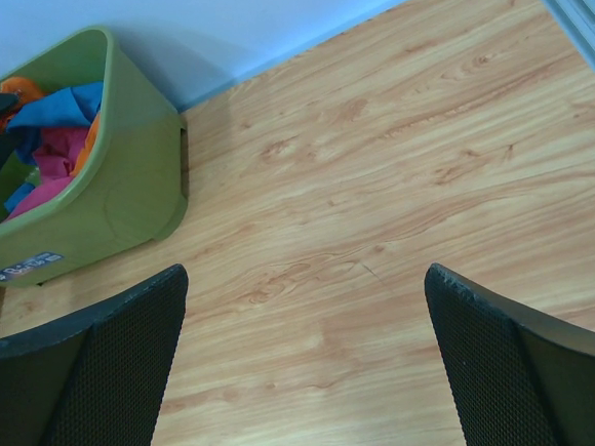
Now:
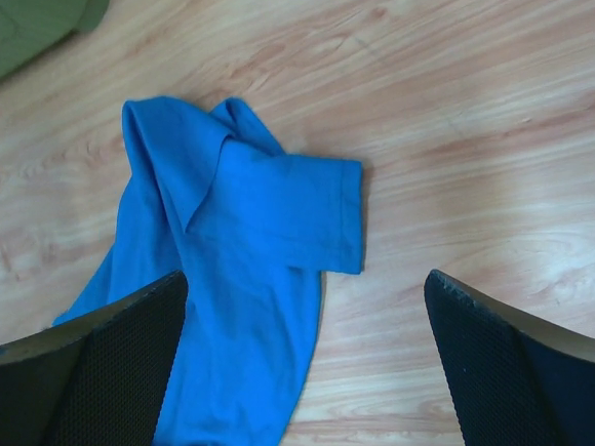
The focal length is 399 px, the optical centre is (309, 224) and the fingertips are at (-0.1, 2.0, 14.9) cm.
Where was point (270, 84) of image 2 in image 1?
[297, 291]
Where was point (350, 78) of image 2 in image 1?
[358, 292]
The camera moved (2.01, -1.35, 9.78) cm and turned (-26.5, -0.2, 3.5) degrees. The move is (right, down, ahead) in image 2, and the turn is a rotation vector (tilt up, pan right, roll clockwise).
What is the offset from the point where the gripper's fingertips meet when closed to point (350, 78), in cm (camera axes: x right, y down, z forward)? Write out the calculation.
Same point in image 1: (358, 292)
Lens distortion: small
With the camera's turn undone = (358, 292) rotated by (26.5, 0.2, -3.5) degrees = (359, 100)
Shift in y = 100 − 78 = 22 px
Pixels from centre = 100 − 224 = -124 px
Depth = (focal length × move down − pixels from centre × move ahead) ÷ shift = (399 × (-1.35) − (-124) × 9.78) ÷ 22 = (-538.65 − (-1212.72)) ÷ 22 = 674.07 ÷ 22 = 30.6 cm
Right of the camera = (x − centre x) × depth ÷ focal length = (350 − 309) × 30.6 ÷ 399 = 3.1 cm
Down from the camera = (y − centre y) × depth ÷ focal length = (78 − 224) × 30.6 ÷ 399 = -11.2 cm
From the fingertips = (right, down, depth) − fingertips = (3.1, -11.2, 30.6) − (-0.1, 2.0, 14.9) = (3.2, -13.2, 15.7) cm
Is that point where the fingertips would close? no
